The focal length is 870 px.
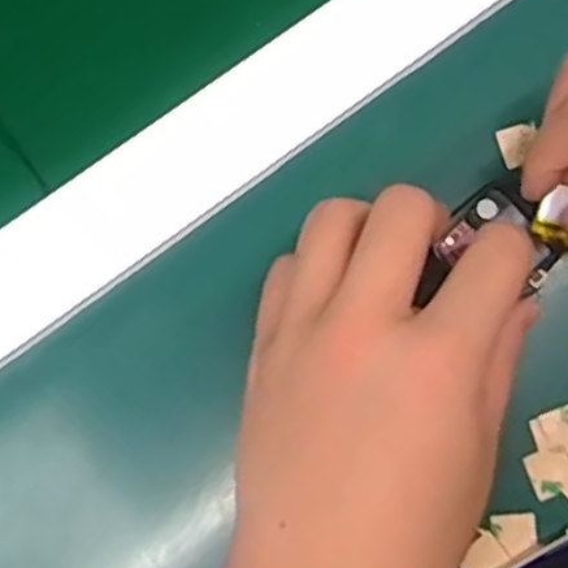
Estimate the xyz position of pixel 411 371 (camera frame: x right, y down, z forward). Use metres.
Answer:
(0.035, 0.024, 0.238)

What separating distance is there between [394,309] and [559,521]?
0.11m

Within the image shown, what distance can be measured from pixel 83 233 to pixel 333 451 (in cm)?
47.6

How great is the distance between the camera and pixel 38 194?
0.33 m

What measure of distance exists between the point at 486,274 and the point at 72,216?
1.619 feet

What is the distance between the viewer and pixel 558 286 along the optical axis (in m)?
0.31

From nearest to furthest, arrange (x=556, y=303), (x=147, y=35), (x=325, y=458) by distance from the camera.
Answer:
(x=325, y=458) < (x=556, y=303) < (x=147, y=35)

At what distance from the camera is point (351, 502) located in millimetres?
244

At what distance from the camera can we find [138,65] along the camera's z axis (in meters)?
0.34

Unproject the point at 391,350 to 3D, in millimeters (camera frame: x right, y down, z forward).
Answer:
(30, 18, 240)

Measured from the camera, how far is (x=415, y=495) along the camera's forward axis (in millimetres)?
242

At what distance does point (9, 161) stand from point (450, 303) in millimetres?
178

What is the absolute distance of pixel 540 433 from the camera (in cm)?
30.4

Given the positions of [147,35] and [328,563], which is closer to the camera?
[328,563]

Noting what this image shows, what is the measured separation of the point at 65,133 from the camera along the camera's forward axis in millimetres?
330

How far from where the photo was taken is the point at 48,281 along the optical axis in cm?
66.4

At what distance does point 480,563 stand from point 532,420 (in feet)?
0.17

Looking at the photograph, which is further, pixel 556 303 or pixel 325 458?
pixel 556 303

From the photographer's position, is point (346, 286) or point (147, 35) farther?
point (147, 35)

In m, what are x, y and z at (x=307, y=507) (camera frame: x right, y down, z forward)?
(0.007, 0.062, 0.249)

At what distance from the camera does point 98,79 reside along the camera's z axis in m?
0.34

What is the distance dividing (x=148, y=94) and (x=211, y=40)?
0.106 ft

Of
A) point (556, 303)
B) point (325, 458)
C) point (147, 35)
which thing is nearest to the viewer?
point (325, 458)
